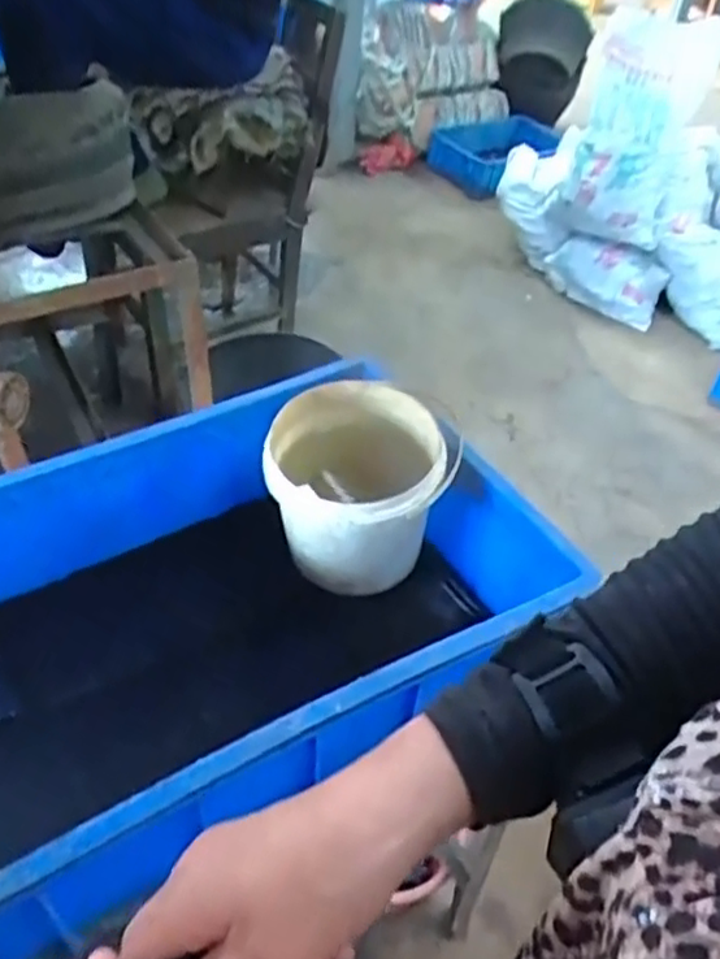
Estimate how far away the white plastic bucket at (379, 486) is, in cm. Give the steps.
Edge pixels: (361, 380), (361, 596)
True size ≈ 20.4 cm
Size in pixels = 596 - 380 = 216 px
Focal length ≈ 770 px
Depth = focal length × true size / size in pixels = 770 × 20.4 / 216 = 72.7 cm
